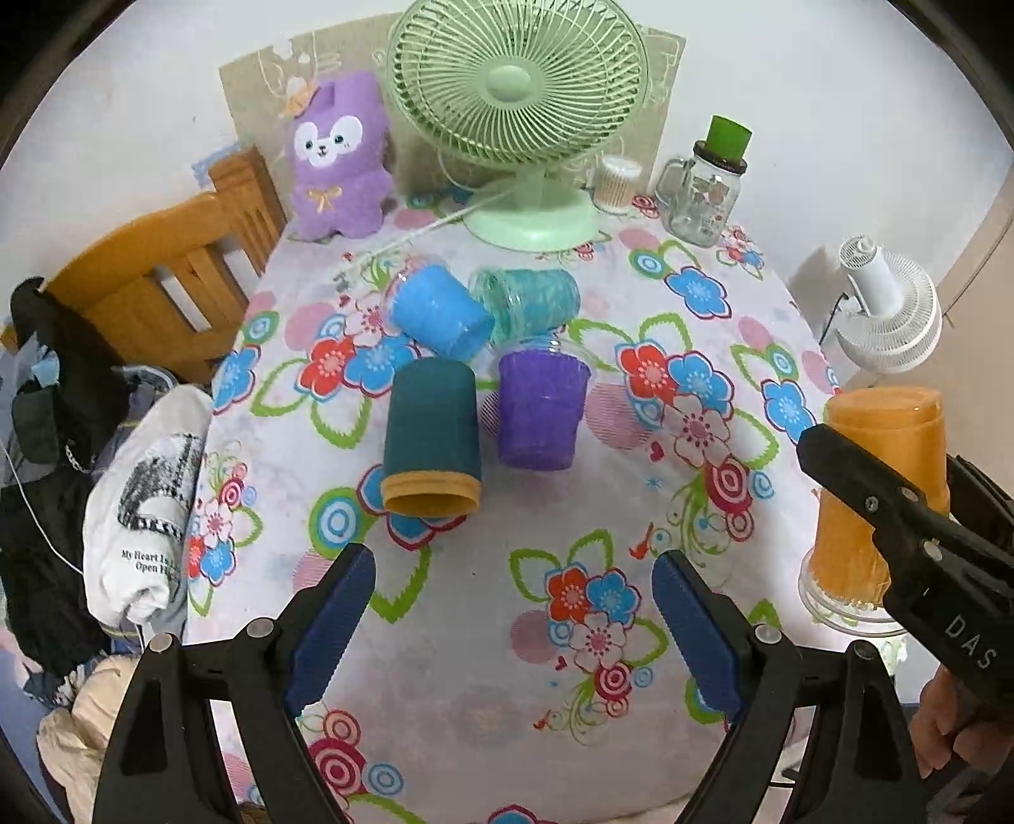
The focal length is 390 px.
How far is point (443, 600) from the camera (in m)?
0.25
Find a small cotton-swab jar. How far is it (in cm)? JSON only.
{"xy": [618, 183], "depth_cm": 41.6}
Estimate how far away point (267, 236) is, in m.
0.43
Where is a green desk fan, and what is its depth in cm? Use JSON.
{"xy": [519, 115], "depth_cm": 23.1}
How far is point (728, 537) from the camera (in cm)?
27.6
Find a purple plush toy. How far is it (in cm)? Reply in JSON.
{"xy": [338, 159], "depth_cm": 32.5}
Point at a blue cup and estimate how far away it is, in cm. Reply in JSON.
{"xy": [438, 317], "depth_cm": 29.6}
